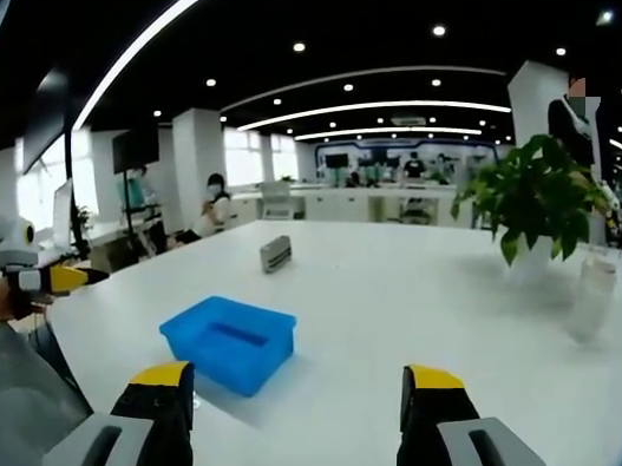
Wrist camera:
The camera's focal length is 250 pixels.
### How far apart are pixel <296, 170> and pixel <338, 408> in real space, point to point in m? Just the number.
5.88

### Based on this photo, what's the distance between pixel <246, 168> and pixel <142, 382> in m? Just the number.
6.03

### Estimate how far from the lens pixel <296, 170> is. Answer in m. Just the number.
5.84

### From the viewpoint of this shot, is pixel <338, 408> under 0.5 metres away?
Yes

